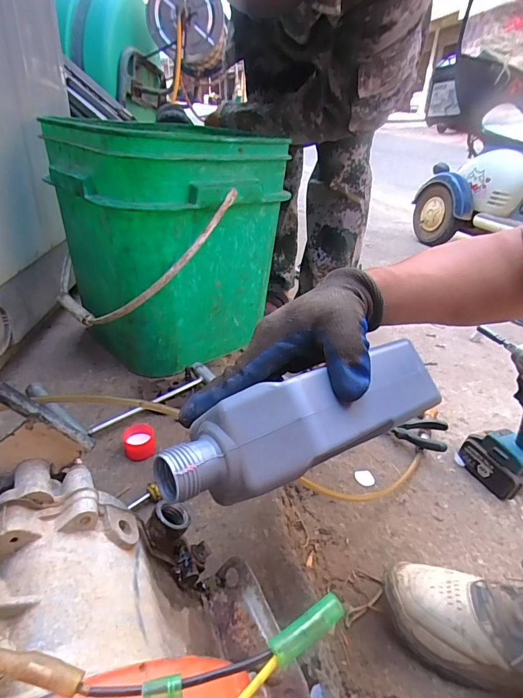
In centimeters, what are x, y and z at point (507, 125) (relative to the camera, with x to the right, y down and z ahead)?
(133.4, -120.8, 215.7)

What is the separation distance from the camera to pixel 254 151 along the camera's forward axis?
1.781 feet

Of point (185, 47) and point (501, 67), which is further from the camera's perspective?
point (501, 67)

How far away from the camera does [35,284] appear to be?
655 mm

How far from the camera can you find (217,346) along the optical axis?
0.670 metres

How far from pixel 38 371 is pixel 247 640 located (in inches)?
20.78

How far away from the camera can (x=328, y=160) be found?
0.812 meters

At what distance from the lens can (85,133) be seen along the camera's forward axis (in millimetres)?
489

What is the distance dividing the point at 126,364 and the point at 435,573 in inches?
20.25

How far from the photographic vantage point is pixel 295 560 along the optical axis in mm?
512

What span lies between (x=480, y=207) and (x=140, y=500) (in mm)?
2198

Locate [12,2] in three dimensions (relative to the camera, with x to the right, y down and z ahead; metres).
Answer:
(-0.384, -0.534, 0.614)

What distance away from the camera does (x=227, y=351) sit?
2.283 ft

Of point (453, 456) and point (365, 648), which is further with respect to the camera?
point (453, 456)

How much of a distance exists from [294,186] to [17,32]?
59.7 cm

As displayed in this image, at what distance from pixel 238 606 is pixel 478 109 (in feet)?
8.551

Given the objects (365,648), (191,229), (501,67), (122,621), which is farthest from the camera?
(501,67)

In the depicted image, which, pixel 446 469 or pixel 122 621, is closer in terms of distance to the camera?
pixel 122 621

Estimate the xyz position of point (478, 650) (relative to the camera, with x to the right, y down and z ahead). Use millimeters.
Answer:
(219, 303, 401)

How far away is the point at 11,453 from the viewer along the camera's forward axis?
19.5 centimetres

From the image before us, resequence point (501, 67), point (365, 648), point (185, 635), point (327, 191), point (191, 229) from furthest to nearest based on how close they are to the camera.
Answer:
1. point (501, 67)
2. point (327, 191)
3. point (191, 229)
4. point (365, 648)
5. point (185, 635)

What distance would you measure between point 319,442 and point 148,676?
0.449 ft

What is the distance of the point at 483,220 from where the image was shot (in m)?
1.982
